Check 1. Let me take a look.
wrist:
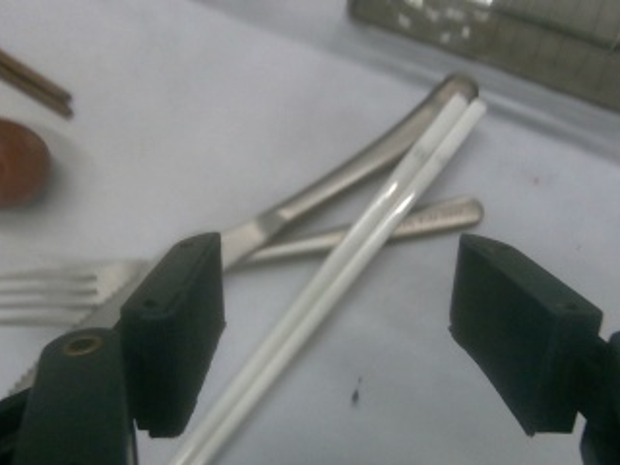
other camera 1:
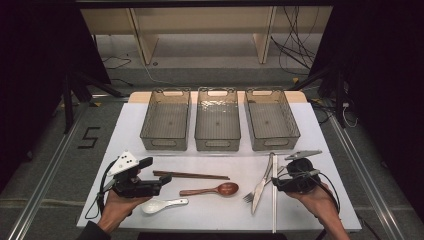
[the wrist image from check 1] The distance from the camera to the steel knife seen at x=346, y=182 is 174 millimetres.
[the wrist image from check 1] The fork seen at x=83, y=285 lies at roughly 164 millimetres from the camera.
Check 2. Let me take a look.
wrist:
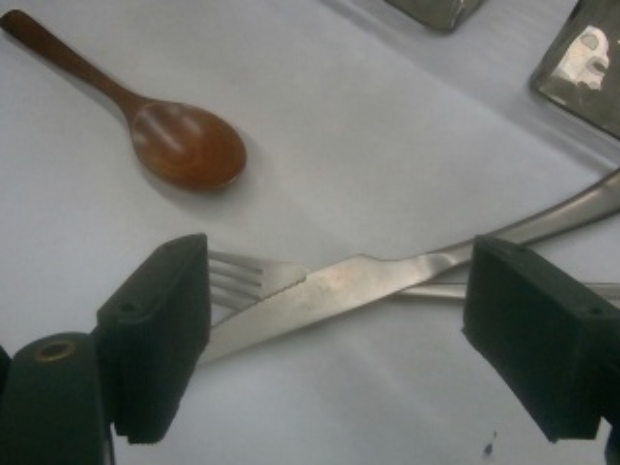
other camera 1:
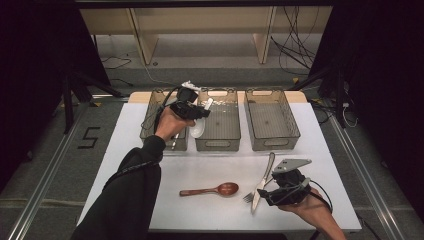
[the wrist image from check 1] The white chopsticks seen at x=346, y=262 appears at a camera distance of 169 millimetres.
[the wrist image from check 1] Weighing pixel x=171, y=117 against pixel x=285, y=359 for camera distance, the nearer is pixel x=285, y=359.
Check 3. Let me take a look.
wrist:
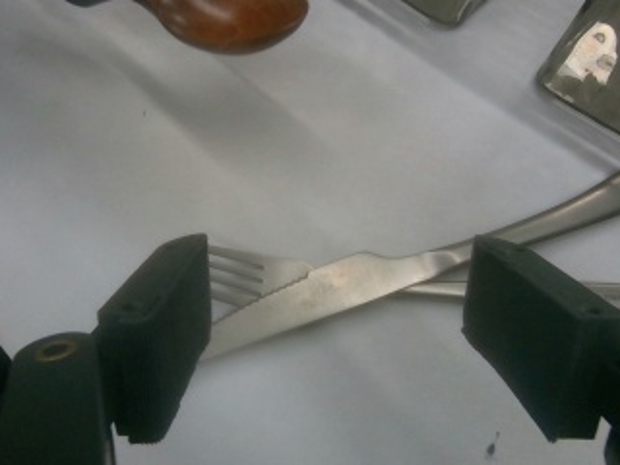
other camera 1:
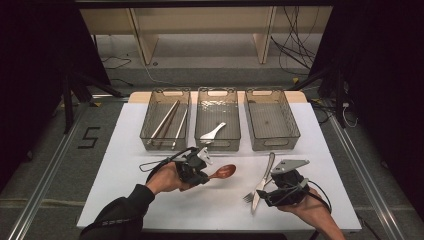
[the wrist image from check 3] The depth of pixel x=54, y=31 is 230 millimetres.
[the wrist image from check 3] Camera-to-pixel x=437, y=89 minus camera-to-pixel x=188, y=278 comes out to 135 millimetres.
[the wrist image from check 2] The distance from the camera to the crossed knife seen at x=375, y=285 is 174 millimetres.
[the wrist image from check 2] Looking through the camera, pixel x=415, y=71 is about 225 millimetres away.
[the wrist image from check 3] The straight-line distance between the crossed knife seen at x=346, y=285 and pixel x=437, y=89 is 116 millimetres.
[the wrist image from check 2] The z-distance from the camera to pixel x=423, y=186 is 199 millimetres.
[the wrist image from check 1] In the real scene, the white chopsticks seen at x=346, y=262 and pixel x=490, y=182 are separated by 71 millimetres, point to point.
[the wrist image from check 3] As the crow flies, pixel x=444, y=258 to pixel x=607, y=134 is 111 millimetres.
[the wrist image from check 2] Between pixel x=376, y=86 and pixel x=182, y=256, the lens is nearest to pixel x=182, y=256.
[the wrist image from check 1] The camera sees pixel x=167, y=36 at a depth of 204 millimetres.
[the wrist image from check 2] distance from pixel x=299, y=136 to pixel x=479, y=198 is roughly 91 millimetres
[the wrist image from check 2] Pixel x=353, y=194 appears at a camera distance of 198 millimetres.
